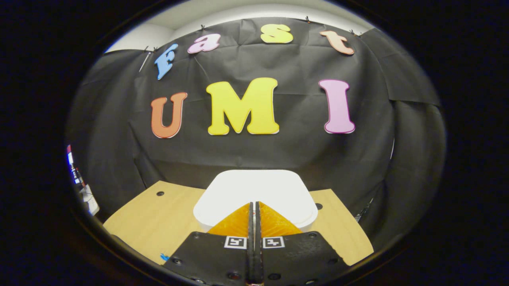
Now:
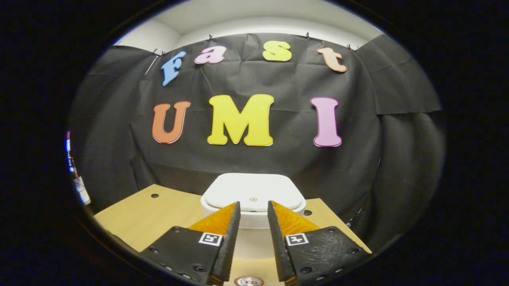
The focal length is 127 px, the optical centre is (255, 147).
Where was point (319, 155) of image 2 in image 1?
[330, 142]
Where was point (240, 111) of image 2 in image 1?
[241, 97]
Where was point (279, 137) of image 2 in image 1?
[286, 124]
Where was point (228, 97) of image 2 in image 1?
[226, 83]
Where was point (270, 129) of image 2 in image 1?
[275, 115]
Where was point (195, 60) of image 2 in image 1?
[189, 50]
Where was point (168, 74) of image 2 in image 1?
[162, 67]
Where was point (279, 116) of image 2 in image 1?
[285, 100]
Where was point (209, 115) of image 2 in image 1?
[208, 104]
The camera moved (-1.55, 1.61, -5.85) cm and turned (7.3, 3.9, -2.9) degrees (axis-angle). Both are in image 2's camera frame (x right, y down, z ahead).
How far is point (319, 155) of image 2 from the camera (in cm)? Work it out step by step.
Match in image 1: (330, 142)
Lens distortion: too large to triangulate
Estimated depth ≈ 60.0 cm
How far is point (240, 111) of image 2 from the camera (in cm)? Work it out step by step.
Match in image 1: (241, 97)
Lens distortion: too large to triangulate
Estimated depth ≈ 63.8 cm
